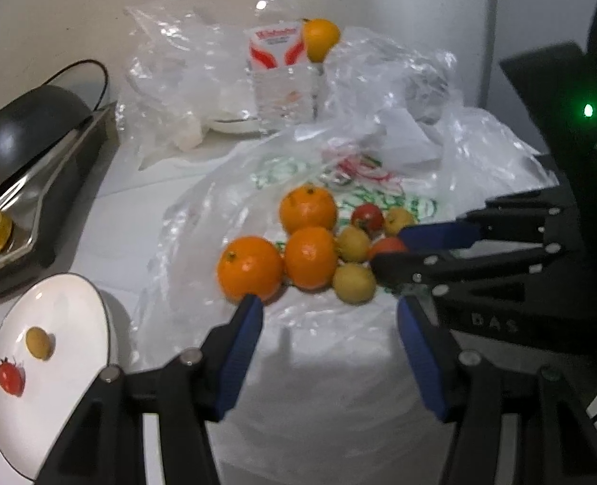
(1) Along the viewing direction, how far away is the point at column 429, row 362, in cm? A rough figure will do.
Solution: ~8 centimeters.
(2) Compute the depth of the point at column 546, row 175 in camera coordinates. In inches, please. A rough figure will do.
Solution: ~7 inches.
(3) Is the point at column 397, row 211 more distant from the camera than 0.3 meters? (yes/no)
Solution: No.
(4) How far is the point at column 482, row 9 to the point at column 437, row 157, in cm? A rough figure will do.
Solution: ~74 centimeters.
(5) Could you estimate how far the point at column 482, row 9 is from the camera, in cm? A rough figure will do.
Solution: ~50 centimeters.
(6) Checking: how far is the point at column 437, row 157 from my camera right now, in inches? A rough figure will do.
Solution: ~9 inches.
